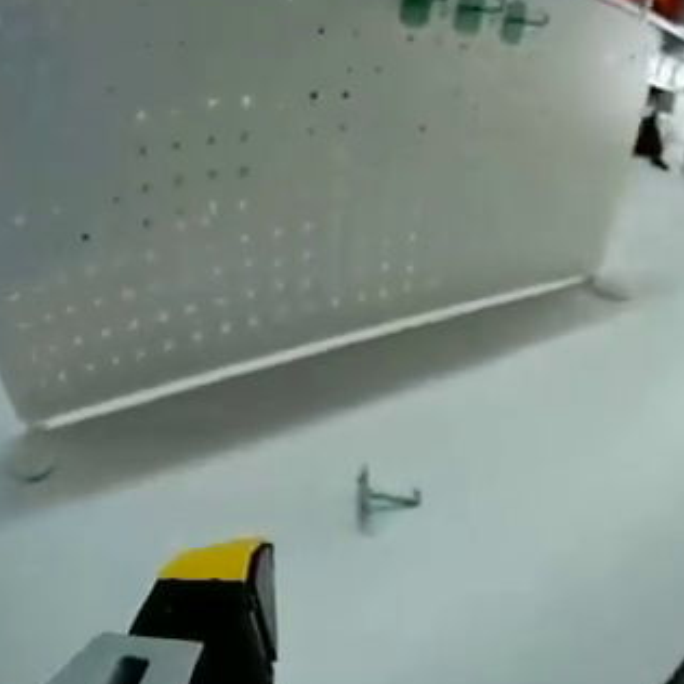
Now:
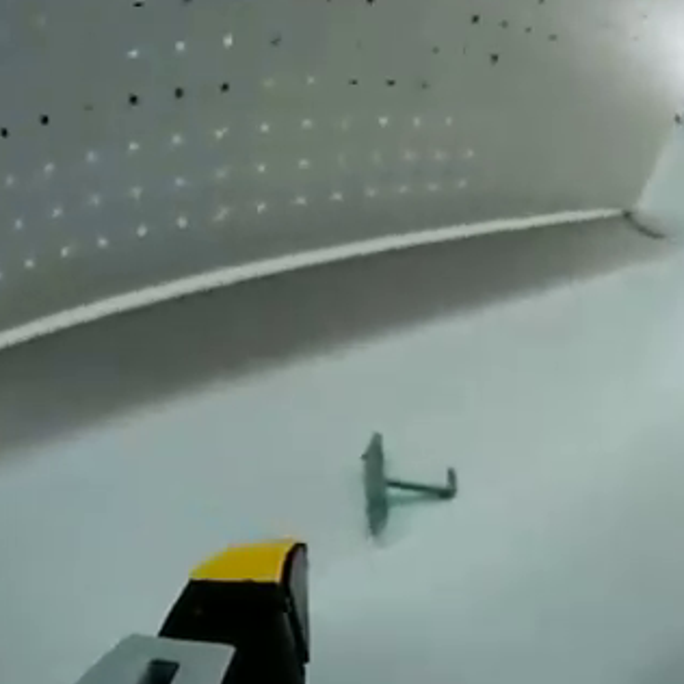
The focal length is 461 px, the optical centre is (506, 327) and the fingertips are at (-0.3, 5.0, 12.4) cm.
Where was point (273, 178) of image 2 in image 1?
[264, 274]
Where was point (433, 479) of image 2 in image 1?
[401, 492]
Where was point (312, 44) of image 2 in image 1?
[290, 182]
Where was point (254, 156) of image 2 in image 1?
[246, 261]
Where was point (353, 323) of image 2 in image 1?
[351, 393]
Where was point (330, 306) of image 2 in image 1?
[331, 380]
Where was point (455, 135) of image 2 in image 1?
[418, 236]
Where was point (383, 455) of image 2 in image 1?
[368, 480]
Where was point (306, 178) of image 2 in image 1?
[292, 274]
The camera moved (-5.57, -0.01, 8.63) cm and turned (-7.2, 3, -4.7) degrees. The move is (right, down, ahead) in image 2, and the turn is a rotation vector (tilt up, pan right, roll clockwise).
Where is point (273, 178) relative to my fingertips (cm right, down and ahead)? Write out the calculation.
In image 1: (264, 274)
Lens distortion: too large to triangulate
Depth ≈ 23.9 cm
Right of the camera ≈ -13.9 cm
Down from the camera ≈ -8.9 cm
Offset = (right, down, depth) - fingertips = (-13.9, -8.9, 23.9) - (-0.3, 5.0, 12.4) = (-13.6, -13.9, 11.5) cm
Would the fingertips close on that exact spot? no
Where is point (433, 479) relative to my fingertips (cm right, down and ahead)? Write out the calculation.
In image 1: (401, 492)
Lens distortion: too large to triangulate
Depth ≈ 20.1 cm
Right of the camera ≈ -3.3 cm
Down from the camera ≈ 6.9 cm
Offset = (right, down, depth) - fingertips = (-3.3, 6.9, 20.1) - (-0.3, 5.0, 12.4) = (-3.0, 1.9, 7.7) cm
Would the fingertips close on that exact spot? no
